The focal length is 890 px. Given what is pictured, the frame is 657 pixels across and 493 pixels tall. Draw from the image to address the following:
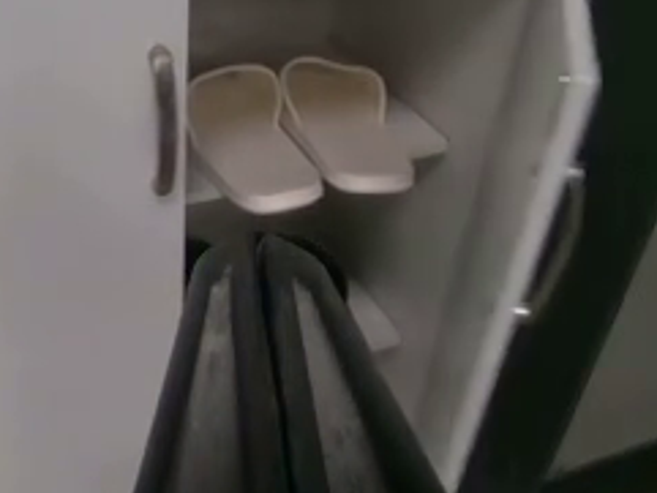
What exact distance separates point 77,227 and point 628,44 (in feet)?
1.560

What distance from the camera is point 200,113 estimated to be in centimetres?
64.0

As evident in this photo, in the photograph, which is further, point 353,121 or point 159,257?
point 353,121

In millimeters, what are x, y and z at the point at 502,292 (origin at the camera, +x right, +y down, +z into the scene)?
(125, 36, 696)

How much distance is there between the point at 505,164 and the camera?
25.44 inches

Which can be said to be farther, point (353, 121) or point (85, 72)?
point (353, 121)

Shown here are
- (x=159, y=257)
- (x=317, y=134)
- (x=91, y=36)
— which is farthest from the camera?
(x=317, y=134)

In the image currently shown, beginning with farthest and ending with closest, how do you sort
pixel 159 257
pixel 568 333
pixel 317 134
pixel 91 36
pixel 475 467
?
pixel 475 467 > pixel 568 333 > pixel 317 134 > pixel 159 257 > pixel 91 36

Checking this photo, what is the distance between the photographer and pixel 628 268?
79.4cm

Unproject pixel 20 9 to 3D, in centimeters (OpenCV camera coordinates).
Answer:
(-14.5, -11.1, 40.9)

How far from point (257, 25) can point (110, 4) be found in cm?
38.0

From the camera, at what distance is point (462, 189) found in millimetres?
692

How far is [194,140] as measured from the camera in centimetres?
62.7

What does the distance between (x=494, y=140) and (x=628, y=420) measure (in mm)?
445

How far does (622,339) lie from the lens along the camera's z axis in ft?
2.787

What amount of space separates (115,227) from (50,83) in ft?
0.334

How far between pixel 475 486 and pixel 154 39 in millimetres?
754

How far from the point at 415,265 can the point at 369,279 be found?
9.6 cm

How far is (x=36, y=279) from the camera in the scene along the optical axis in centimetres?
50.0

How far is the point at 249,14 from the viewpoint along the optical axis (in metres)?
0.792

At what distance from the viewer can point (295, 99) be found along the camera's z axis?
675 millimetres

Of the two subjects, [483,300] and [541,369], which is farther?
[541,369]

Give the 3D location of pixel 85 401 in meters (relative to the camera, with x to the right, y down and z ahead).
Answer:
(-0.163, 0.104, 0.578)
